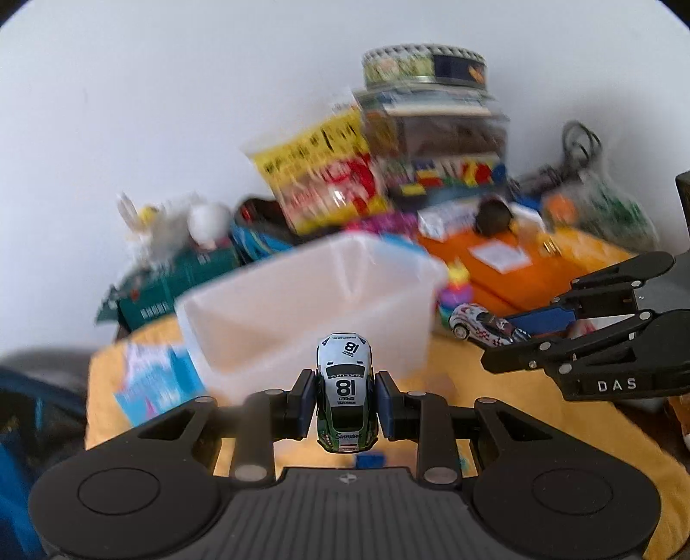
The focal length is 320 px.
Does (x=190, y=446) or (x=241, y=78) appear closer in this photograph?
(x=190, y=446)

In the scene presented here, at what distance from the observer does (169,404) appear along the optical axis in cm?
30.9

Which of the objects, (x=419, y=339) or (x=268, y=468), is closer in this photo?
(x=268, y=468)

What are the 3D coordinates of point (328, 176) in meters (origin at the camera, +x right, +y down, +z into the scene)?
(-0.031, -0.256, 0.598)

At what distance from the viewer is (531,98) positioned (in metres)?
0.486

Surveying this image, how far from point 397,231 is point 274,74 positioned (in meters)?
0.456

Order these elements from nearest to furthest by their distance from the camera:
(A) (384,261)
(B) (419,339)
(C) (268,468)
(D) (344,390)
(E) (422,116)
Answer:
(C) (268,468)
(D) (344,390)
(B) (419,339)
(A) (384,261)
(E) (422,116)

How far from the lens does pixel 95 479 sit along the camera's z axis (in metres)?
0.046

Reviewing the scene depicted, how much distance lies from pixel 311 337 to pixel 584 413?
32.2 cm

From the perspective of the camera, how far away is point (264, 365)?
0.782 feet

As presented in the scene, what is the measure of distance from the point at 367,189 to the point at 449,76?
0.277 m

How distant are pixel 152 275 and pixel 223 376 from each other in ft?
1.463

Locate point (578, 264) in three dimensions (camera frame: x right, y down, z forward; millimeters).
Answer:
(367, -66, 403)

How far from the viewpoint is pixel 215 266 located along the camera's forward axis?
22.13 inches

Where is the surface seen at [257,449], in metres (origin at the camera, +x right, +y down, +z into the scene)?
(-0.021, 0.034, 0.069)

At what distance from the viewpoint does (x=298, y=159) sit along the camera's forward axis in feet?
2.032

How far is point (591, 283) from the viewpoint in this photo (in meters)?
0.185

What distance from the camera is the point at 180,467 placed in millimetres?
57

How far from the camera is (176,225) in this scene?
0.573 metres

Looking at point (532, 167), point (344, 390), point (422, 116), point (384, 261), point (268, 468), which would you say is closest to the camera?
point (268, 468)

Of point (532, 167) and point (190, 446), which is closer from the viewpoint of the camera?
point (190, 446)

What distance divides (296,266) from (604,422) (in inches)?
17.14

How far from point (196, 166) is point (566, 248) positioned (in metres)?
0.747
